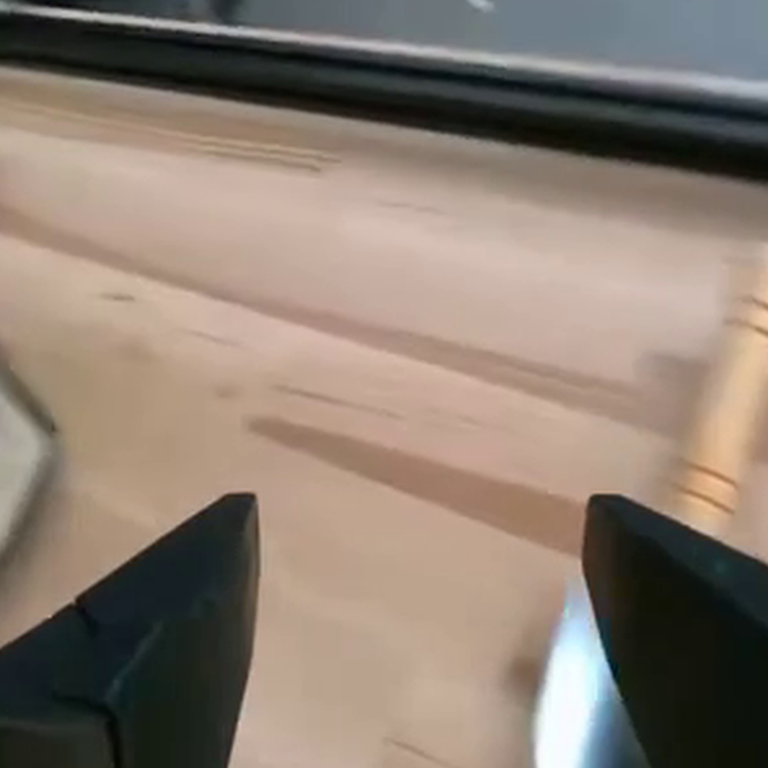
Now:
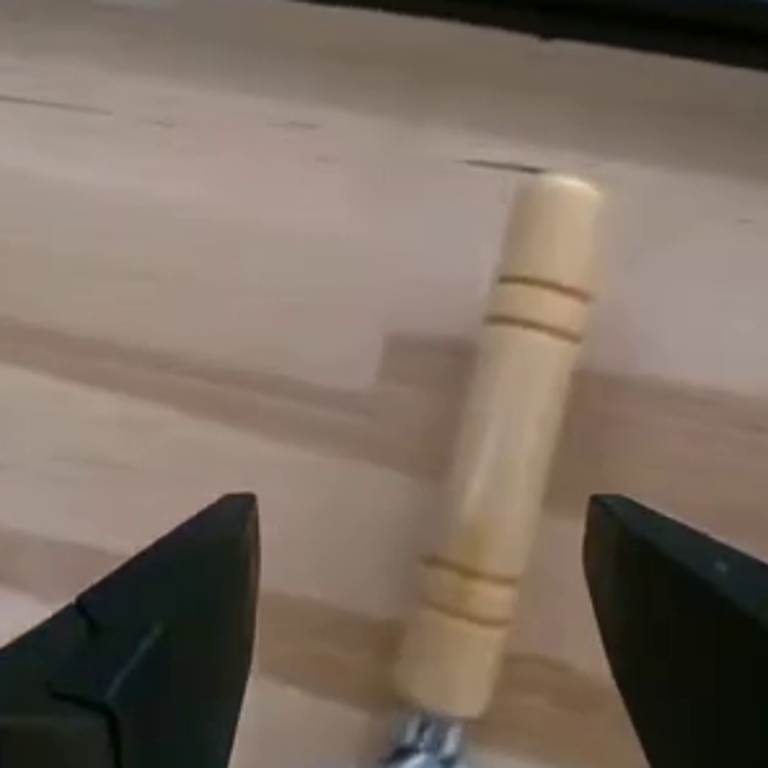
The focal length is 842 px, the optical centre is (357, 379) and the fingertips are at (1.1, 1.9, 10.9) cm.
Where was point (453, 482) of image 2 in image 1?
[694, 434]
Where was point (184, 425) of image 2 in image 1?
[515, 397]
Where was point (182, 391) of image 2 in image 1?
[515, 377]
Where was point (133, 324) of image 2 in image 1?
[484, 337]
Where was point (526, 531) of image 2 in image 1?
[746, 455]
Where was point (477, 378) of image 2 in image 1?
[714, 363]
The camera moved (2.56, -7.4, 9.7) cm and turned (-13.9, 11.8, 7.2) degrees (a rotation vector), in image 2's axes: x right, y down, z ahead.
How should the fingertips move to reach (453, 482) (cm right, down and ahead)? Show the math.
In image 1: (694, 434)
Lens distortion: small
With the camera's turn undone = (694, 434) rotated by (13.9, -11.8, -7.2) degrees = (501, 200)
Disparity in y = 200 - 482 = -282 px
Pixels from centre = 200 - 379 = -179 px
Depth = (focal length * move down - pixels from centre * move ahead) / disparity = (842 * (-7.4) - (-179) * 9.7) / (-282) = (-6230.8 - (-1736.3)) / (-282) = -4494.5 / (-282) = 15.9 cm
Right of the camera = (x - centre x) * depth / focal length = (453 - 357) * 15.9 / 842 = 1.8 cm
Down from the camera = (y - centre y) * depth / focal length = (482 - 379) * 15.9 / 842 = 1.9 cm
From the fingertips = (right, down, depth) - fingertips = (1.8, 1.9, 15.9) - (1.1, 1.9, 10.9) = (0.7, 0.0, 5.0) cm
If I closed now, would that point be between the fingertips? no
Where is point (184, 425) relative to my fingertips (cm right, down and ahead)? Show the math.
In image 1: (515, 397)
Lens distortion: small
With the camera's turn undone = (515, 397) rotated by (13.9, -11.8, -7.2) degrees = (329, 182)
Disparity in y = 182 - 425 = -243 px
Pixels from centre = 182 - 379 = -197 px
Depth = (focal length * move down - pixels from centre * move ahead) / disparity = (842 * (-7.4) - (-197) * 9.7) / (-243) = (-6230.8 - (-1910.9)) / (-243) = -4319.9 / (-243) = 17.8 cm
Right of the camera = (x - centre x) * depth / focal length = (184 - 357) * 17.8 / 842 = -3.7 cm
Down from the camera = (y - centre y) * depth / focal length = (425 - 379) * 17.8 / 842 = 1.0 cm
From the fingertips = (right, down, depth) - fingertips = (-3.7, 1.0, 17.8) - (1.1, 1.9, 10.9) = (-4.8, -0.9, 6.9) cm
If I closed now, would that point be between the fingertips? no
